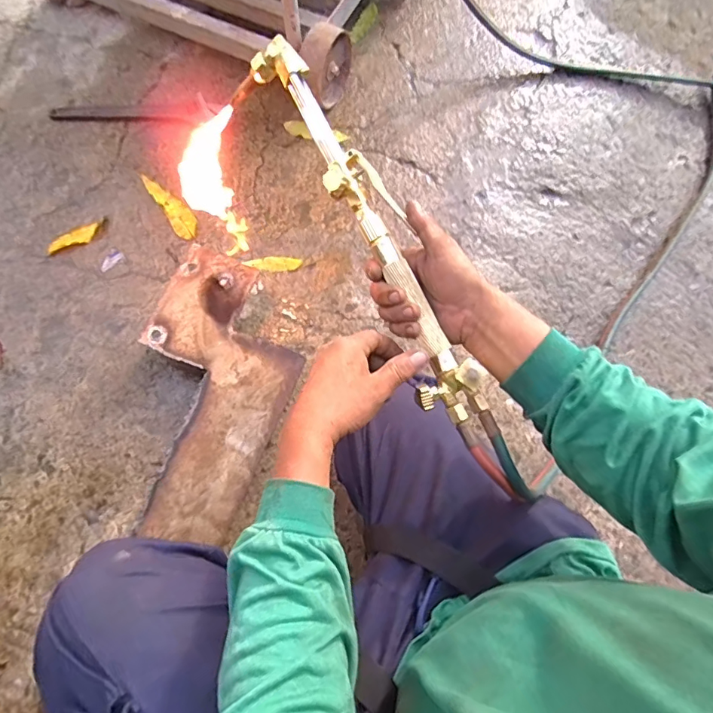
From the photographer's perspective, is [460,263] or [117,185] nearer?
[460,263]

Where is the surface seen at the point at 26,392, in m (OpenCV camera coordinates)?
(-0.578, 0.063, 0.839)

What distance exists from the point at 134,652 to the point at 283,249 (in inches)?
27.17

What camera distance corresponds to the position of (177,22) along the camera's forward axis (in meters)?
1.045

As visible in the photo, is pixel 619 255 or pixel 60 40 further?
pixel 60 40

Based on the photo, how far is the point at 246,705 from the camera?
11.83 inches

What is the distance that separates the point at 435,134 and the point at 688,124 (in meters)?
0.634

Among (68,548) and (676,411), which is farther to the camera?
(68,548)

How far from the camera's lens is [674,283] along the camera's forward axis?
3.254 feet

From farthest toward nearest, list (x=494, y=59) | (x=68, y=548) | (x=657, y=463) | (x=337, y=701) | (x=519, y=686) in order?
(x=494, y=59) > (x=68, y=548) > (x=657, y=463) > (x=337, y=701) > (x=519, y=686)

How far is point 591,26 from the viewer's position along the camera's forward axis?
1.174 metres

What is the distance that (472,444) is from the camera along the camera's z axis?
17.83 inches

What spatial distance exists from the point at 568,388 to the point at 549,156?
79.1cm

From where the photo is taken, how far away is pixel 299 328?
2.832 ft

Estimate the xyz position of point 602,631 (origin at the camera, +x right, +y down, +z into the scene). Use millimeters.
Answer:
(145, 163, 283)

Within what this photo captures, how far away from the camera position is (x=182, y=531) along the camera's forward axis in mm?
703

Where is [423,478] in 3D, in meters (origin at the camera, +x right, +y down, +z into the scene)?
(0.080, 0.146, 0.572)

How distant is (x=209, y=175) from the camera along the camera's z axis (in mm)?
614

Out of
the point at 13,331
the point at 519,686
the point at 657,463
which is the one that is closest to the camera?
the point at 519,686

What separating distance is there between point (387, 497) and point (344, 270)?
464mm

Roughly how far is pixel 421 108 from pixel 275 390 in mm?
719

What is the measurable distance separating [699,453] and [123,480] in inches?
30.53

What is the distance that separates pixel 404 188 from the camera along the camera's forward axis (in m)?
0.974
